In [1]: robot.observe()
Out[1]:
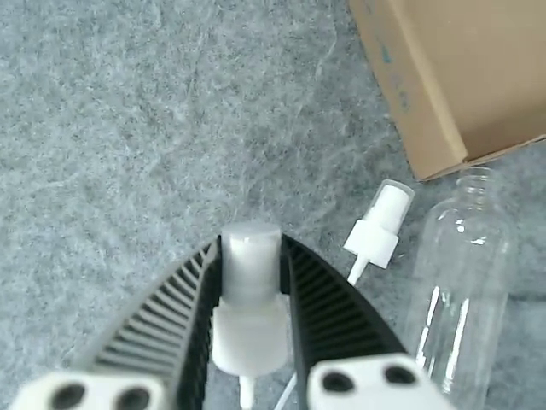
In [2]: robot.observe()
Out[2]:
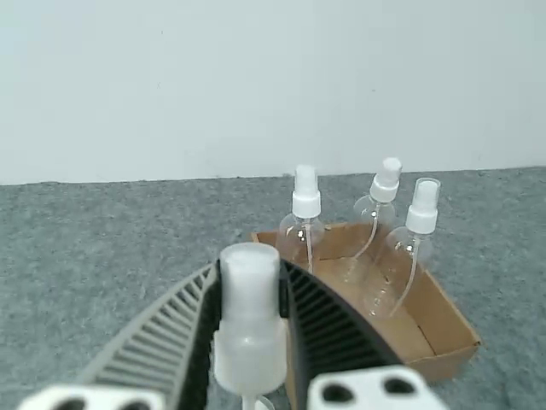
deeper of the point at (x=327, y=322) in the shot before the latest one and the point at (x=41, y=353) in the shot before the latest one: point at (x=41, y=353) in the shot before the latest one
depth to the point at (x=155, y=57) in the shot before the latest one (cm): 21.9
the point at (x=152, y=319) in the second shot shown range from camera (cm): 9.6
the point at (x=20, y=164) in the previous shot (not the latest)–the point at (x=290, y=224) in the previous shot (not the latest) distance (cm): 15.8
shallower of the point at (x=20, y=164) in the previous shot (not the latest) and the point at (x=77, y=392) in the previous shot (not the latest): point at (x=77, y=392) in the previous shot (not the latest)
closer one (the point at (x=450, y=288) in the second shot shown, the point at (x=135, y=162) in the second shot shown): point at (x=450, y=288) in the second shot shown
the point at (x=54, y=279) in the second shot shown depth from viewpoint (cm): 33.2
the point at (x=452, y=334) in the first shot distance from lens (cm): 18.9
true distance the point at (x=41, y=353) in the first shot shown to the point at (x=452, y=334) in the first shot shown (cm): 21.4
